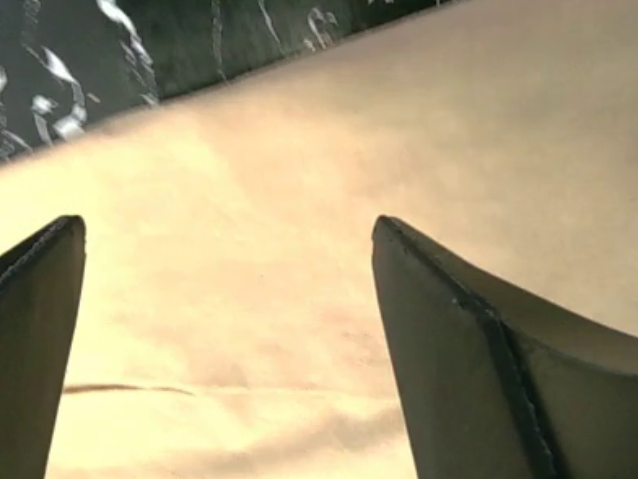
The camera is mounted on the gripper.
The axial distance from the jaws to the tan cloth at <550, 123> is 29mm.
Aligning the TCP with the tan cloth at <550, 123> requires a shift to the right.
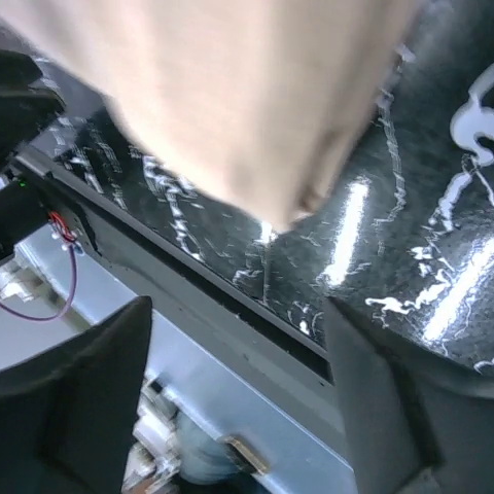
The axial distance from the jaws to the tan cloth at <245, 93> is 42mm.
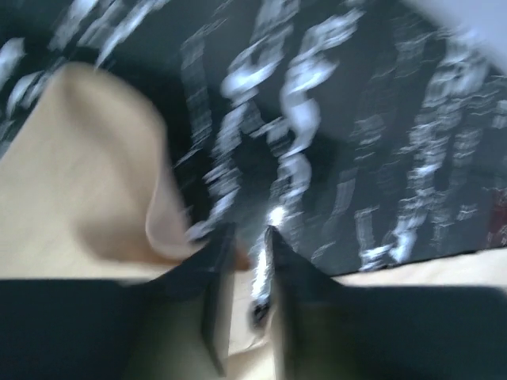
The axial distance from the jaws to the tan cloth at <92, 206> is 22mm.
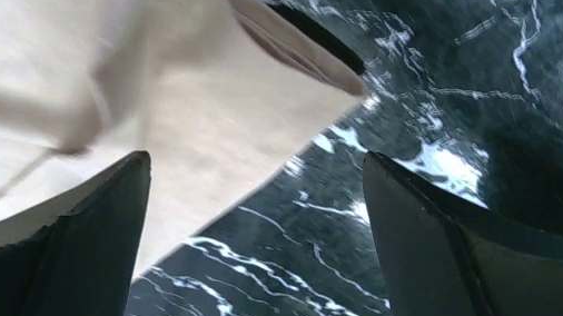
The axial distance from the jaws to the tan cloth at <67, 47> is 62mm.
